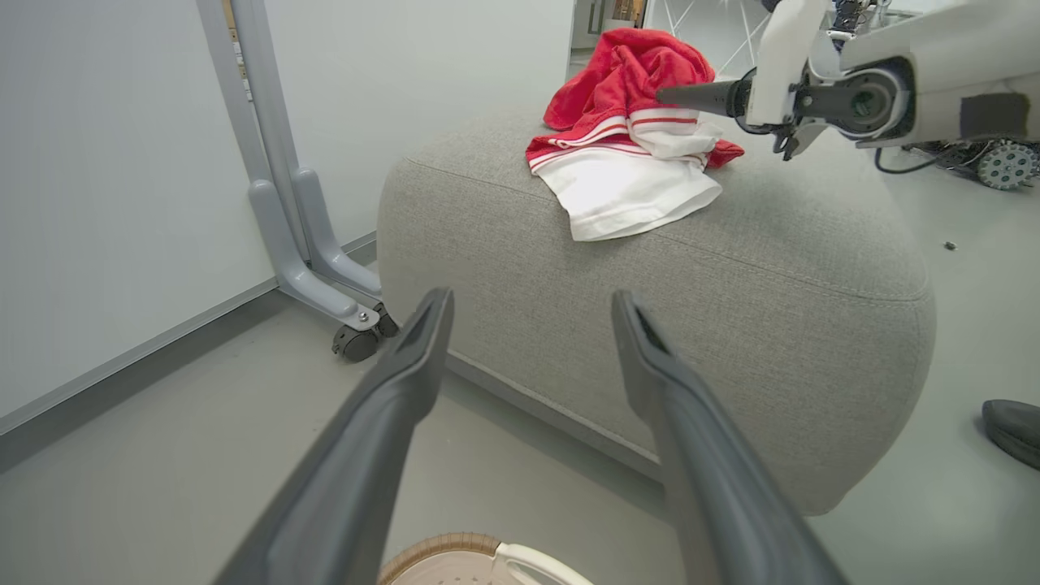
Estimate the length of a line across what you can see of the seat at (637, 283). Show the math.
True span: about 52.2 cm
Edges: (377, 218), (932, 358)
Span in pixels = sqrt((932 - 377)^2 + (358 - 218)^2) = 572 px
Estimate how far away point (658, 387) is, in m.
0.079
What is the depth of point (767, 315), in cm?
29.2
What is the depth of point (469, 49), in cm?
86.6
